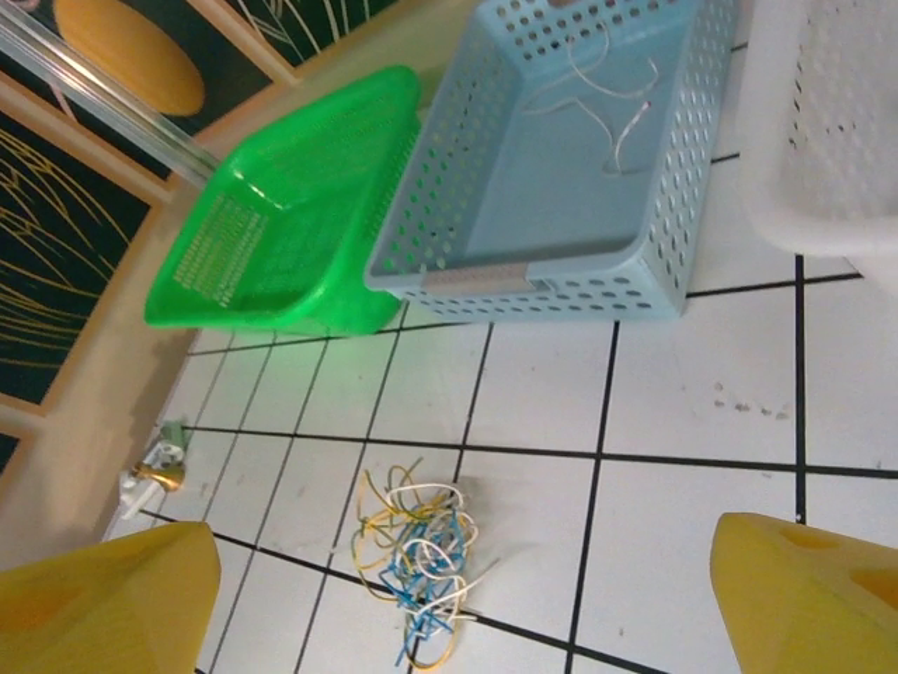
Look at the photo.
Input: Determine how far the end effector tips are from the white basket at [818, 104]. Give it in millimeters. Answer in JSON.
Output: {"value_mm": 265}
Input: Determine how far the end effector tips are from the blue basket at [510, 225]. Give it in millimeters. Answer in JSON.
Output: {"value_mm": 382}
